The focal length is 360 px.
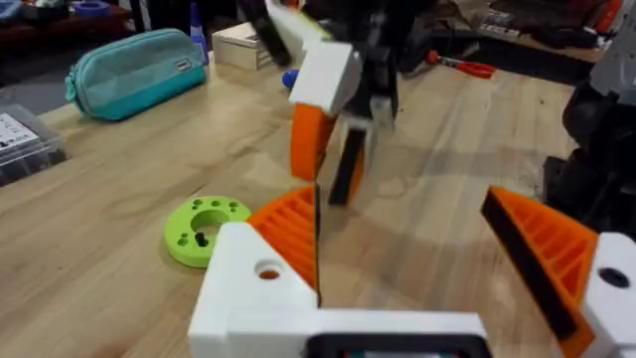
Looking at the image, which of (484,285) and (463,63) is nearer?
(484,285)

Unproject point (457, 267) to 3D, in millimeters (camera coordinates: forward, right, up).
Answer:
(375, 148, -87)

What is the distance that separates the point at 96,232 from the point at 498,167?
52.3 centimetres

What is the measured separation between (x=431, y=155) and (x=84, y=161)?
48.0 cm

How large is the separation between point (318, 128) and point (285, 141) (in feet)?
0.892

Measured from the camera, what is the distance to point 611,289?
10.2 centimetres

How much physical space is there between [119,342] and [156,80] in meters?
0.445

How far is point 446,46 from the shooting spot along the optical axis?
36.94 inches

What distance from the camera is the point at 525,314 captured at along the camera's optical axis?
33.5 centimetres

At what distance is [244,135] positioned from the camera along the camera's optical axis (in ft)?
1.798

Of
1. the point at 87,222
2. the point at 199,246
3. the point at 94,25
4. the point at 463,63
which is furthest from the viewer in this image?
the point at 94,25

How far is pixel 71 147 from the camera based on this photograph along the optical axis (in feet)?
1.618

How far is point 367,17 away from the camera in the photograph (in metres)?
0.320

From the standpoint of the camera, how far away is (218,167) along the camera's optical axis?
1.577 feet

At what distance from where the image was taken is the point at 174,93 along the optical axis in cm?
63.5

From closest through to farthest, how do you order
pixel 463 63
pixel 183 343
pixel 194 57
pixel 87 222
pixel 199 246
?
pixel 183 343, pixel 199 246, pixel 87 222, pixel 194 57, pixel 463 63

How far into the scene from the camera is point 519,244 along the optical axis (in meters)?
0.140

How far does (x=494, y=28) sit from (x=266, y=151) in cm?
96.3

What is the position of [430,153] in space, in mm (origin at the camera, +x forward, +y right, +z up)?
(547, 175, 44)

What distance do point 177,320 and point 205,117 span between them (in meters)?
0.362

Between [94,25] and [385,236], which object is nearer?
[385,236]

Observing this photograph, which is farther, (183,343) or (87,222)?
(87,222)

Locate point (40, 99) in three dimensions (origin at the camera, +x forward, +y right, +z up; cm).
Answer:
(122.0, -92.8, 27.9)
